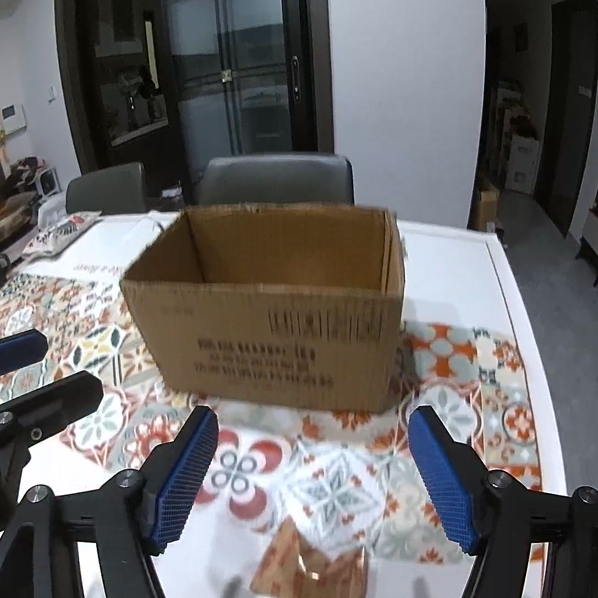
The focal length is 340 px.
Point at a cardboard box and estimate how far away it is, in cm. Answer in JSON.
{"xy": [251, 303], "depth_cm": 23.7}
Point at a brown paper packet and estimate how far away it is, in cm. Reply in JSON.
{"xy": [294, 571], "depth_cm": 18.2}
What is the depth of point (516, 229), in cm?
217.6
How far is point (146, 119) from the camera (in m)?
2.53
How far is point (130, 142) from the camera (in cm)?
186.6
